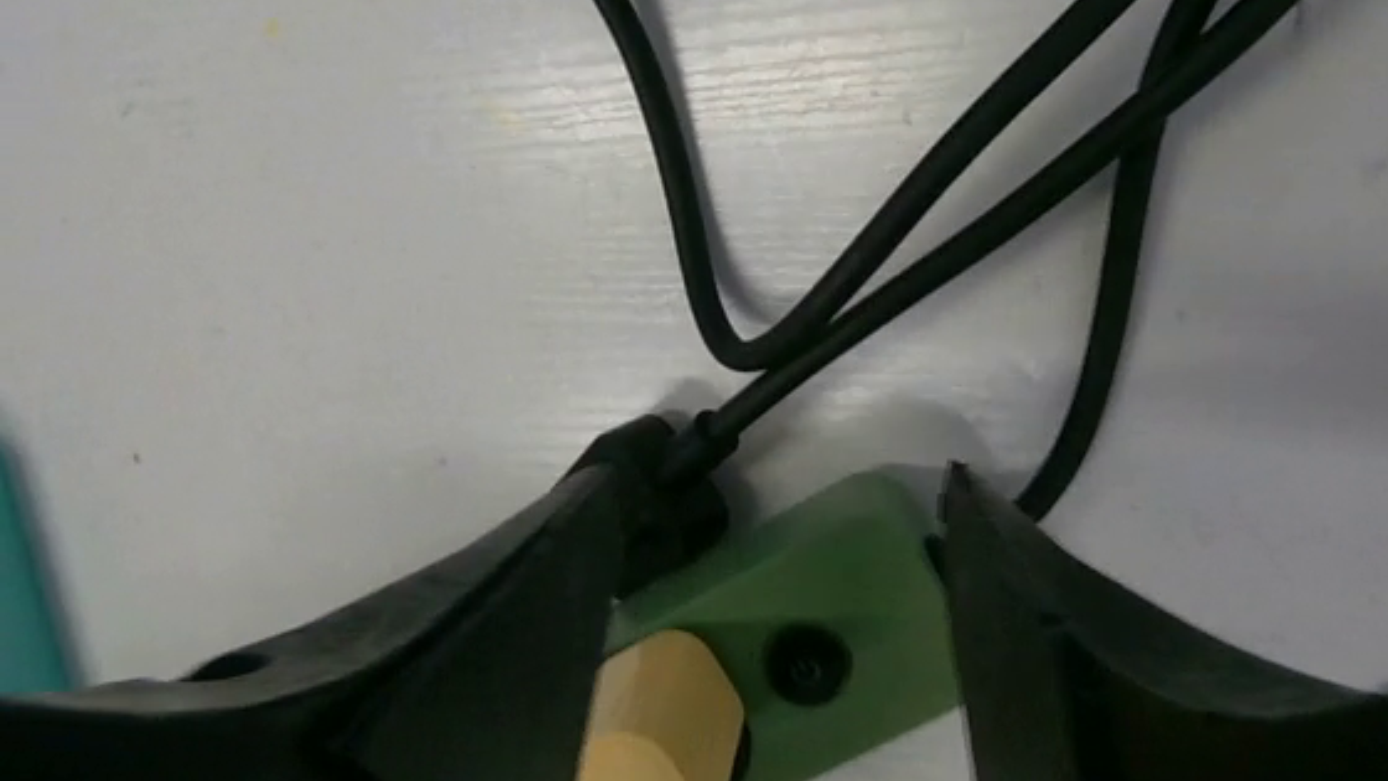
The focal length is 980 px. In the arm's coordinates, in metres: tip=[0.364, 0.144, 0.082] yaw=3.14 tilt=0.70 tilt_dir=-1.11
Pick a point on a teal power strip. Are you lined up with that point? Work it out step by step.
Teal power strip: pixel (45, 670)
Where the gripper would land if lowered straight down: (903, 380)
Gap right in the picture ≈ -0.311 m
Gap up in the picture ≈ -0.133 m
Picture right, in the arm's axes = (cos(yaw), sin(yaw)) = (cos(3.14), sin(3.14)) = (-1.000, 0.002)
Picture up, in the arm's axes = (-sin(yaw), cos(yaw)) = (-0.002, -1.000)
Move = gap right · picture right + gap up · picture up = -0.311 · (-1.000, 0.002) + (-0.133) · (-0.002, -1.000) = (0.311, 0.132) m
Target = tip + move = (0.364, 0.144) + (0.311, 0.132) = (0.675, 0.276) m
Length of the move = √(0.311² + 0.132²) = 0.338 m
Lined up (within 0.02 m)? 0.338 ≥ 0.02, so no
